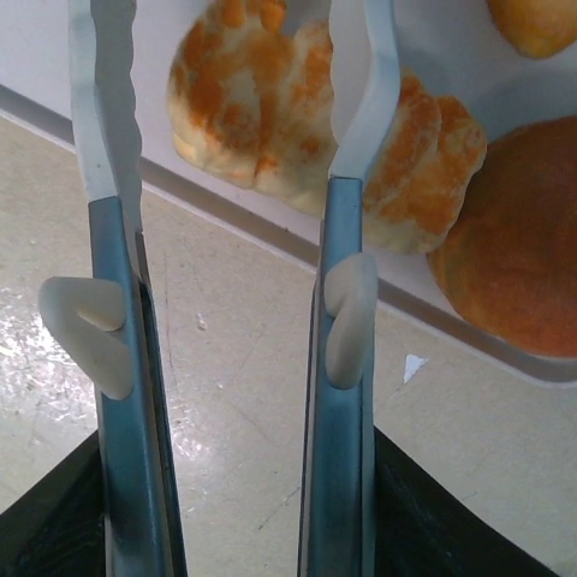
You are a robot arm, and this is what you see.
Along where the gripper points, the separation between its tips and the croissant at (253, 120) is 8.7 centimetres.
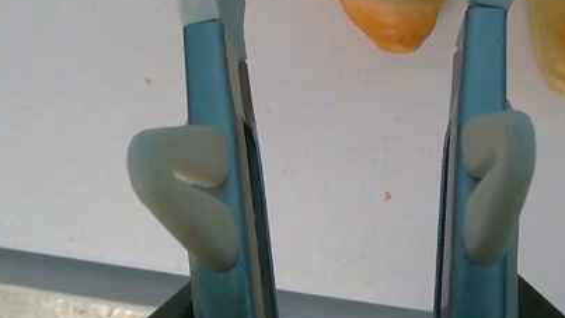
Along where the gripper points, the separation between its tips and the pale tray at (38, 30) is 12.8 centimetres.
